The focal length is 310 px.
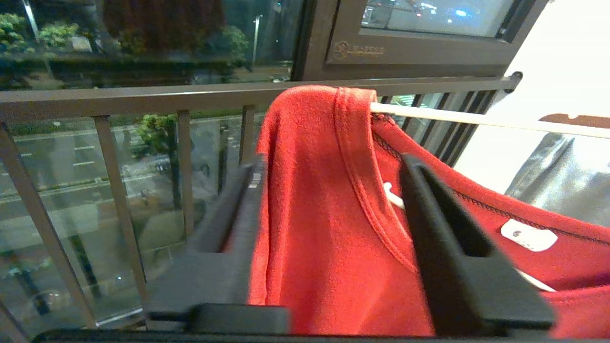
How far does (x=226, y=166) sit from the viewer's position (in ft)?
2.514

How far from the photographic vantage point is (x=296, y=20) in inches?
24.24

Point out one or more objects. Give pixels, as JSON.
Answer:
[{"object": "balcony railing", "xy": [143, 99]}]
